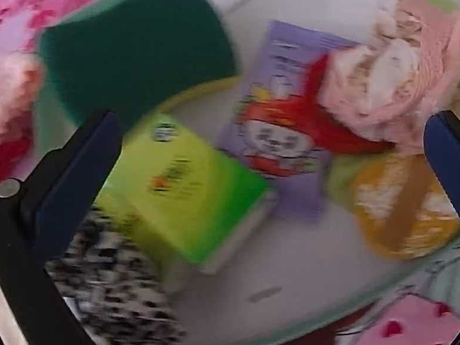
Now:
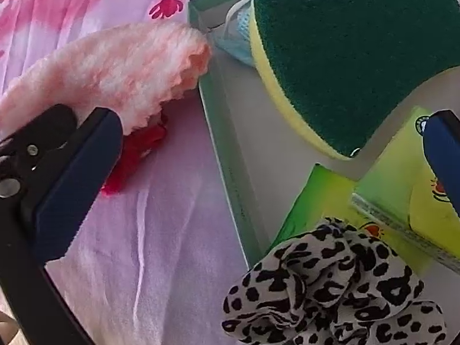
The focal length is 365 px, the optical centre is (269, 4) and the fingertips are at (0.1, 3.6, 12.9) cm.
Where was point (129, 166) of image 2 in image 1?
[4, 170]
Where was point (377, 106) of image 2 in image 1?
[126, 116]
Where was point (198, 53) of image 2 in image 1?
[33, 69]
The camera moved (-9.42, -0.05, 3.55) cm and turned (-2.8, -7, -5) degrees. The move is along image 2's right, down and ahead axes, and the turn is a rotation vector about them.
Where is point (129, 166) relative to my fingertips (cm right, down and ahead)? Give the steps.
Same point in image 1: (4, 170)
Lens distortion: too large to triangulate
Depth by eye ≈ 17.3 cm
Right of the camera ≈ -7.6 cm
Down from the camera ≈ 8.7 cm
Offset = (right, down, depth) - fingertips = (-7.6, 8.7, 17.3) - (0.1, 3.6, 12.9) = (-7.7, 5.1, 4.4) cm
Between the fingers? no
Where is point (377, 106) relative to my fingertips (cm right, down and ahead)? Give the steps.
Same point in image 1: (126, 116)
Lens distortion: too large to triangulate
Depth by eye ≈ 13.2 cm
Right of the camera ≈ 4.2 cm
Down from the camera ≈ 3.9 cm
Offset = (right, down, depth) - fingertips = (4.2, 3.9, 13.2) - (0.1, 3.6, 12.9) = (4.1, 0.3, 0.3) cm
Between the fingers? maybe
